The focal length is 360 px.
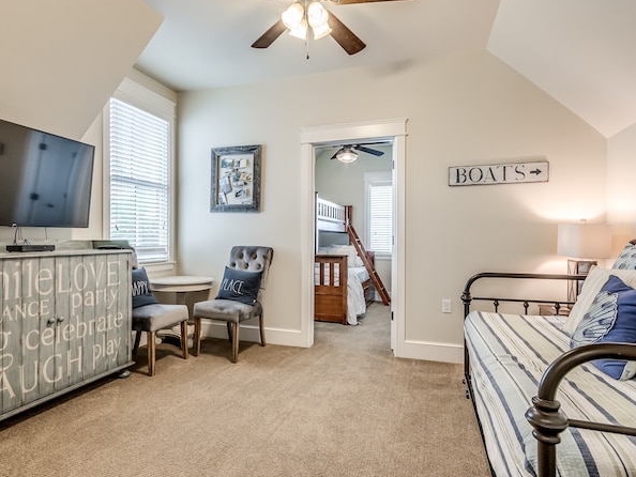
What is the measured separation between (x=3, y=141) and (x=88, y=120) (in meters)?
0.81

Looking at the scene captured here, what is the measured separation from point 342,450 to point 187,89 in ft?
12.6

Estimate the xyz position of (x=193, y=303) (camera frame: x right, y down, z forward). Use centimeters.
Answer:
(-137, 71, 391)

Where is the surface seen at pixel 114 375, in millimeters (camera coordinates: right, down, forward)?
(-1585, 1069, 2739)

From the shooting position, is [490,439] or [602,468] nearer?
[602,468]

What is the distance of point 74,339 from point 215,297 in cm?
145

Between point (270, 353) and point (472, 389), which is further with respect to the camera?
point (270, 353)

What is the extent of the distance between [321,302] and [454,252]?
2095mm

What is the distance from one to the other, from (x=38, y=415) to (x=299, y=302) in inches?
86.5

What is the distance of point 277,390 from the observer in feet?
8.40

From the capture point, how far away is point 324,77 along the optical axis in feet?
11.8

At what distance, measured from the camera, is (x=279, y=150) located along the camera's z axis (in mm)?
3728

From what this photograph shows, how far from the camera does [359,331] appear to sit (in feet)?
14.2

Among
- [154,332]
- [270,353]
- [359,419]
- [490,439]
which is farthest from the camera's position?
[270,353]

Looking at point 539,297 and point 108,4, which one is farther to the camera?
point 539,297

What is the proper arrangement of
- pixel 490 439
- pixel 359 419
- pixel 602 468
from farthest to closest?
pixel 359 419 → pixel 490 439 → pixel 602 468

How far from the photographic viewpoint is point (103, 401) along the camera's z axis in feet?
7.64

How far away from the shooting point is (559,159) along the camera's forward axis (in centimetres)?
299

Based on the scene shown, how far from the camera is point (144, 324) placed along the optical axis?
279cm

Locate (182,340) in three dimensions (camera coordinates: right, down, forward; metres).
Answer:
(-1.22, 0.92, 3.20)

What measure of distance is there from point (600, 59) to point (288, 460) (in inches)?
115

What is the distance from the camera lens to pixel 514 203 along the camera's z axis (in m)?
3.09

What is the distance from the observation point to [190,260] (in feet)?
13.2
